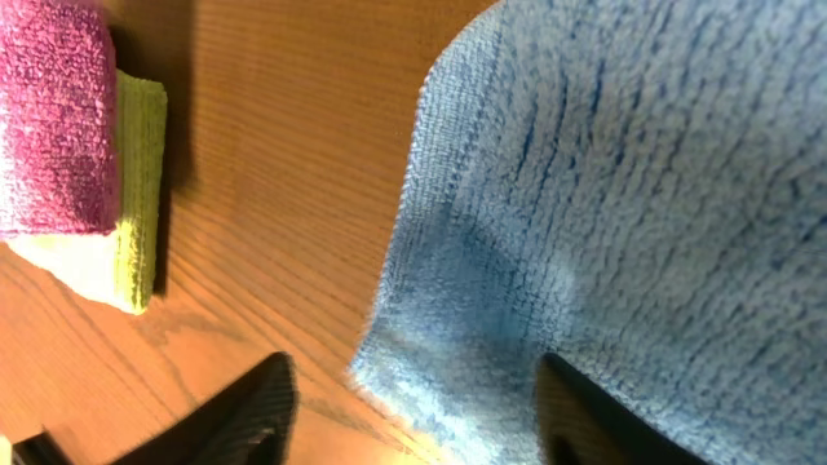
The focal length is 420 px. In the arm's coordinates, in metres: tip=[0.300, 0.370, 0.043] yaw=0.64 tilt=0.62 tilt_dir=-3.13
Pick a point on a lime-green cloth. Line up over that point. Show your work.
Lime-green cloth: pixel (101, 264)
Spot straight below the gripper: (460, 346)
Error right in the picture ≈ -0.213 m
Error up in the picture ≈ 0.005 m
Picture right, in the arm's axes = (cos(yaw), sin(yaw)) = (cos(0.64), sin(0.64)) = (0.802, 0.597)
Picture up, in the arm's axes = (-sin(yaw), cos(yaw)) = (-0.597, 0.802)
Move = error right · picture right + error up · picture up = -0.213 · (0.802, 0.597) + 0.005 · (-0.597, 0.802) = (-0.174, -0.123) m
Target = tip + move = (0.300, 0.370) + (-0.174, -0.123) = (0.126, 0.247) m
Length of the move = √((-0.174)² + (-0.123)²) = 0.213 m
Already lined up (within 0.02 m)? 0.213 ≥ 0.02, so no
